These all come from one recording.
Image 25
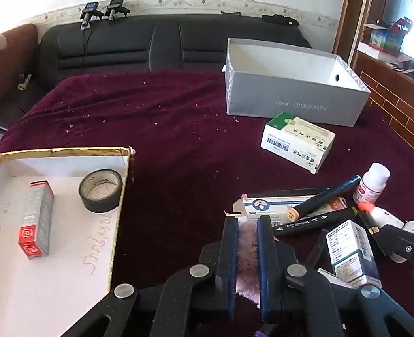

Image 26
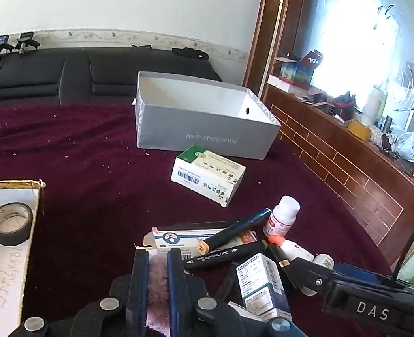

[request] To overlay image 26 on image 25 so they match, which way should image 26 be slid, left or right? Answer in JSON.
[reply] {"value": "right"}
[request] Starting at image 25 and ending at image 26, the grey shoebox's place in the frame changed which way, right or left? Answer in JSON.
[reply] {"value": "left"}
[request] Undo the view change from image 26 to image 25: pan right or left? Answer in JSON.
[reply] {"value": "right"}
